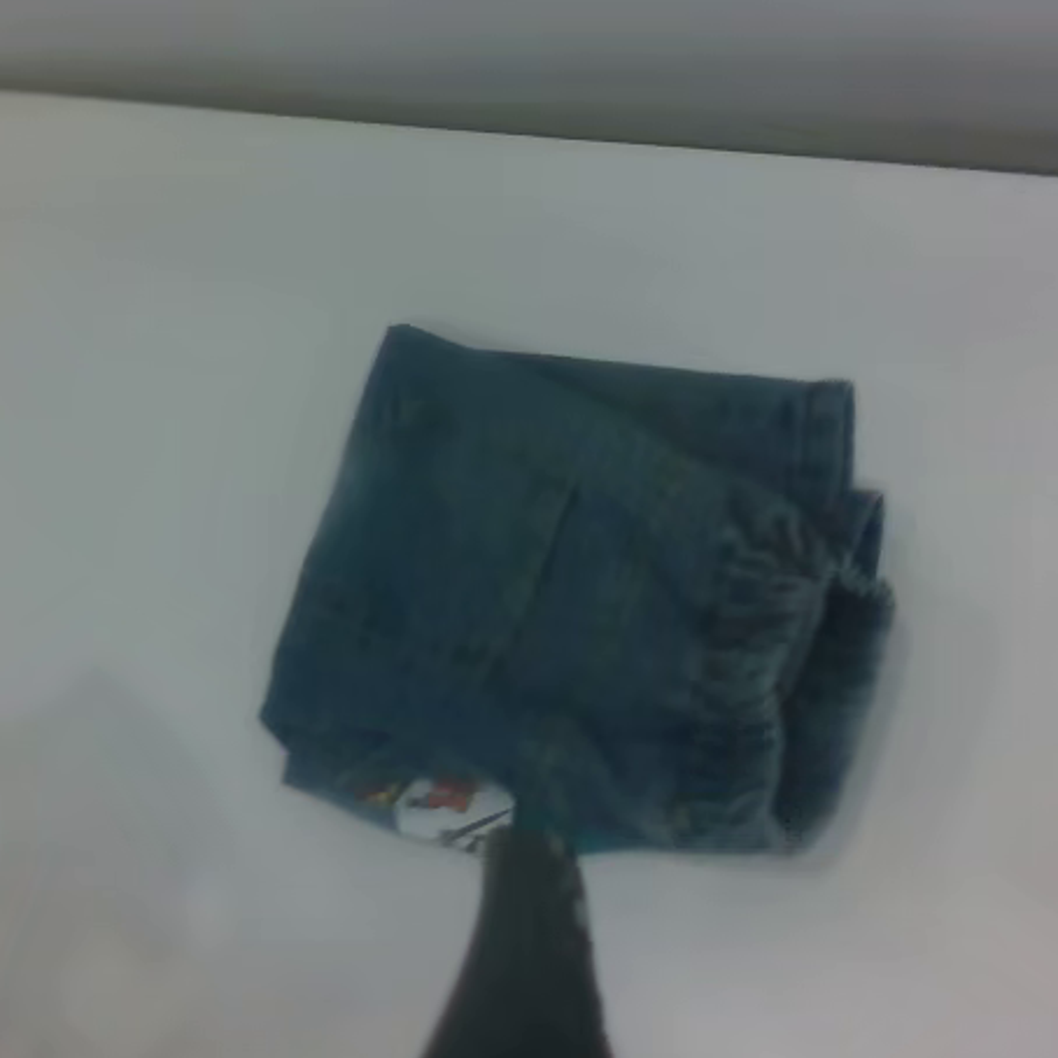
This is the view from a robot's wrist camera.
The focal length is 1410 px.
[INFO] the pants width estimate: 275 mm.
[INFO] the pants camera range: 635 mm.
